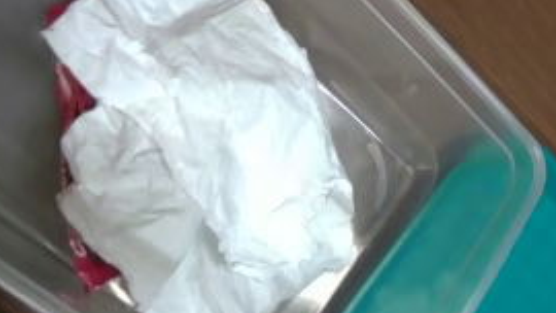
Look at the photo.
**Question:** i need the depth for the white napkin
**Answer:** 30.5cm

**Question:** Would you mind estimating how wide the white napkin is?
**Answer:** 17.7cm

